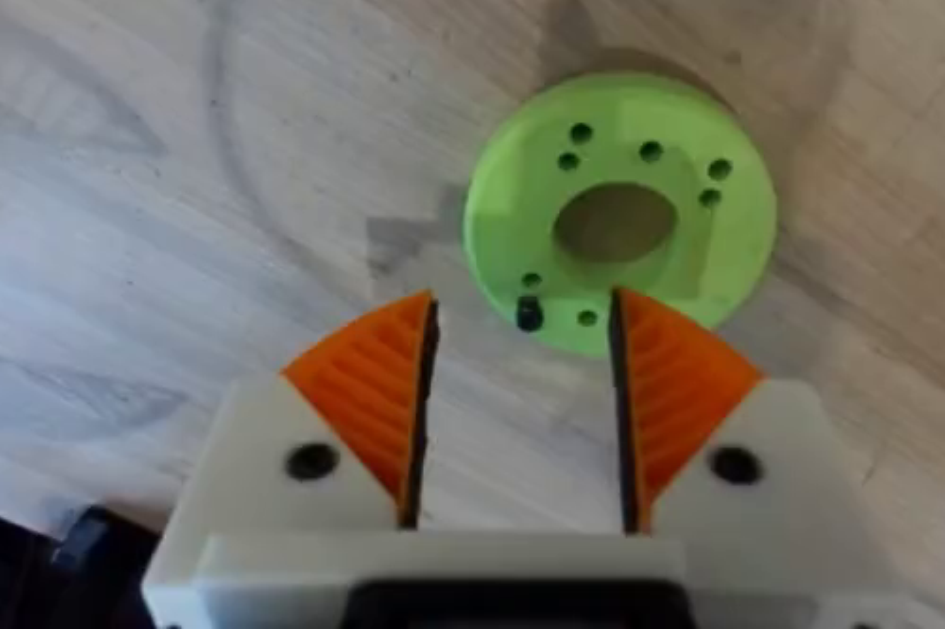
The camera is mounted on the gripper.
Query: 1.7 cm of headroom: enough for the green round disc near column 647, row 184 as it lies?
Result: No
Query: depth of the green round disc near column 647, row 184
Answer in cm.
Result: The depth of the green round disc near column 647, row 184 is 16.9 cm.
